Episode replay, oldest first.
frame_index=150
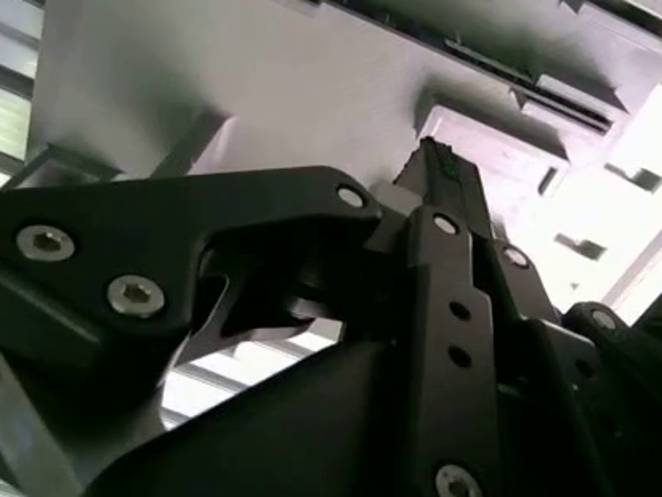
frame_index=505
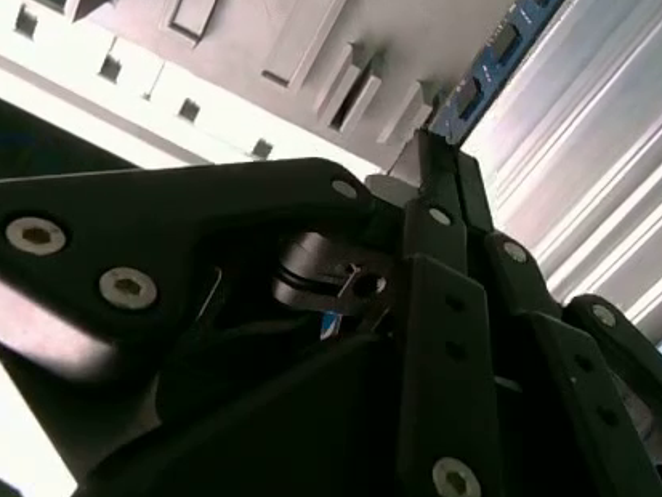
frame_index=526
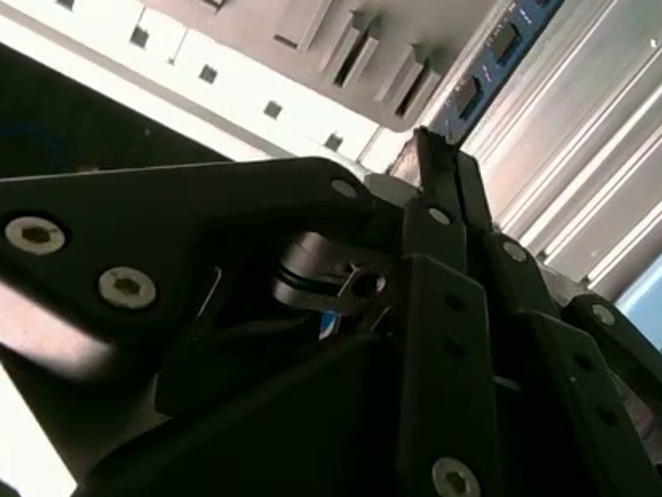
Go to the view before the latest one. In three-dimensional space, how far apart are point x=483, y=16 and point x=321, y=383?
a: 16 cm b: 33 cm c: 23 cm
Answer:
c
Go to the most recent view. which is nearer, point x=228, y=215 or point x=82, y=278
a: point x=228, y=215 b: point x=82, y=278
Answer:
b
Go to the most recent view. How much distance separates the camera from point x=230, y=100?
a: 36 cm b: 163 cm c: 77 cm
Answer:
a
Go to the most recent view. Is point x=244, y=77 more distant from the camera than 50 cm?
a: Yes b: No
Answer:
b
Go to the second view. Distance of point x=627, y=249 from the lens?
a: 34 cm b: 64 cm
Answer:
a
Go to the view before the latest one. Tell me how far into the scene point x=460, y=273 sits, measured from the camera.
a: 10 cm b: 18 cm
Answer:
a
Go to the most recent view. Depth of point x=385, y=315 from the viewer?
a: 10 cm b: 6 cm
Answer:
a
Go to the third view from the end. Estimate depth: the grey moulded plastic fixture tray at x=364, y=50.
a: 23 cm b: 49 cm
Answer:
a
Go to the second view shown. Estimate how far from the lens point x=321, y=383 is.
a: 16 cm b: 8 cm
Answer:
b
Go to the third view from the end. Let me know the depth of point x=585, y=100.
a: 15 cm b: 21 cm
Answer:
b
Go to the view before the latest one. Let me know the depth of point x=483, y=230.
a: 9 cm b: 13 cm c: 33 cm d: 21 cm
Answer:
b
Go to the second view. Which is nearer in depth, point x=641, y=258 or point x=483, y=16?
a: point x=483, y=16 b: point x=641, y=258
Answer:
a
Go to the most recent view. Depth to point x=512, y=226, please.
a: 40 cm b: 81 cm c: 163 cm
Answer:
a
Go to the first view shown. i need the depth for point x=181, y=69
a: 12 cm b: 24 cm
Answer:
b
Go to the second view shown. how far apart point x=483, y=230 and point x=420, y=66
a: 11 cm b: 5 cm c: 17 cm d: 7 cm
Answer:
c
